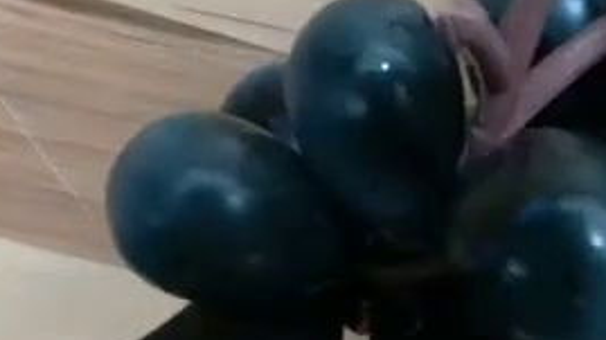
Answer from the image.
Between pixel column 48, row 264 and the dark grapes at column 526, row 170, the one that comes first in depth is the dark grapes at column 526, row 170.
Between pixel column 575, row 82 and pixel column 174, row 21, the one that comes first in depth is pixel column 575, row 82.
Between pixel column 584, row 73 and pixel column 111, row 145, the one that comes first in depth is pixel column 584, row 73.
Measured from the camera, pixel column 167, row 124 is 69 mm away.
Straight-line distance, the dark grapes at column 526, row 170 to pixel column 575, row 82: 15 mm.
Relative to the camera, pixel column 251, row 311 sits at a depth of 68 mm.
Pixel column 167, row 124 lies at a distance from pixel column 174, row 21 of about 27 mm.
